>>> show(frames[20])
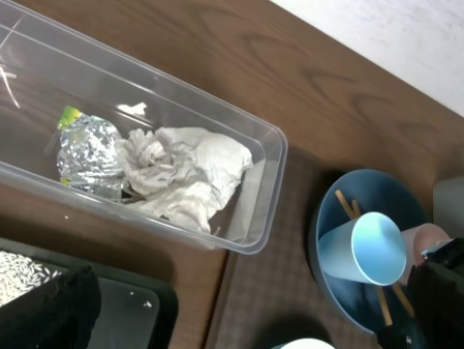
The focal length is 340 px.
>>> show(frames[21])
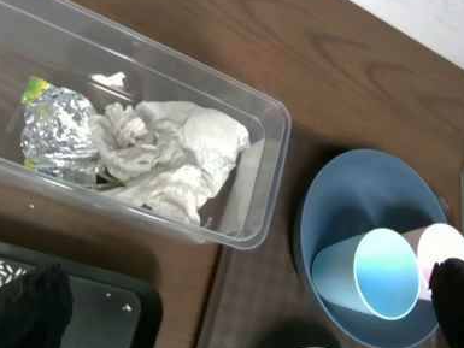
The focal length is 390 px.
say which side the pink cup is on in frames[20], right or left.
right
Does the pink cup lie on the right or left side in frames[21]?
right
